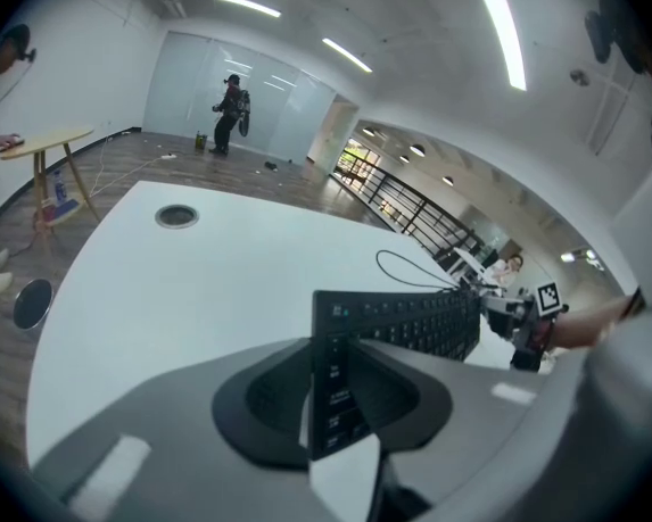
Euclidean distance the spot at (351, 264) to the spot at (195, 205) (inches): 11
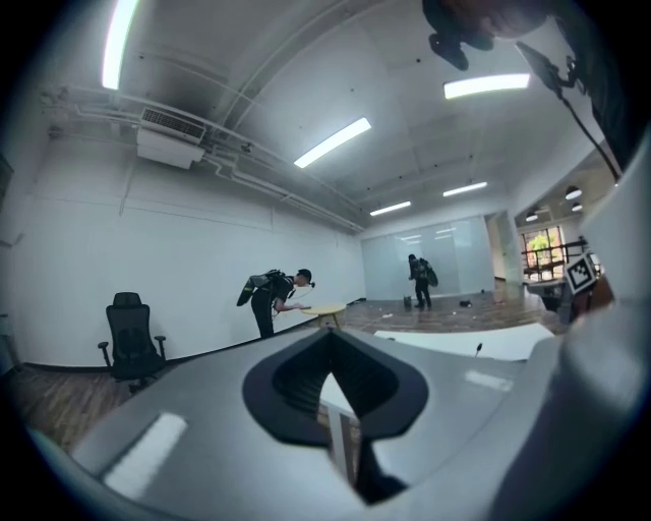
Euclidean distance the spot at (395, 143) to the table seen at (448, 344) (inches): 131
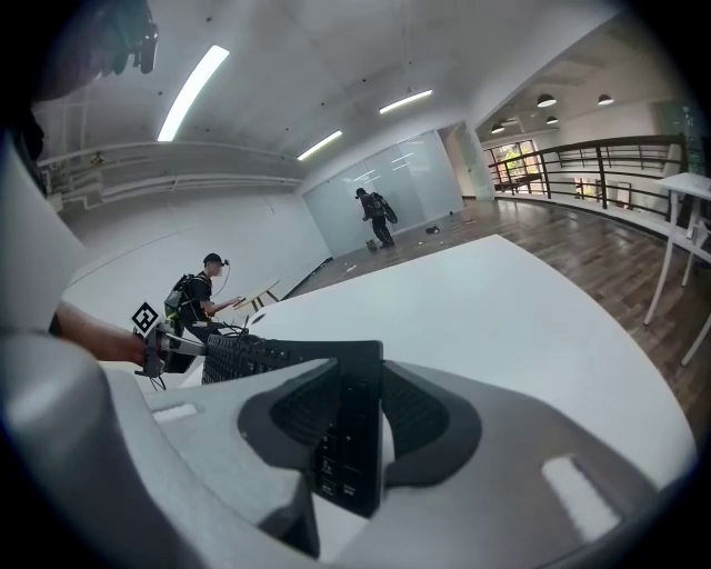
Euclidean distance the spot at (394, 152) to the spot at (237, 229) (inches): 151
